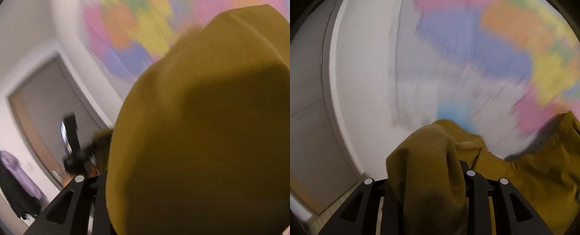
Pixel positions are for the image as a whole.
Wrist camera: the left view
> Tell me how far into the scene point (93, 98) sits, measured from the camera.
132.0 centimetres
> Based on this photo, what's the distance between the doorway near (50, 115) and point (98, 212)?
146.5 centimetres
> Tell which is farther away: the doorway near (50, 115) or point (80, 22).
the doorway near (50, 115)
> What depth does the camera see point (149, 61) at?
33.4 centimetres
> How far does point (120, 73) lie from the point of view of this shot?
50.7 centimetres
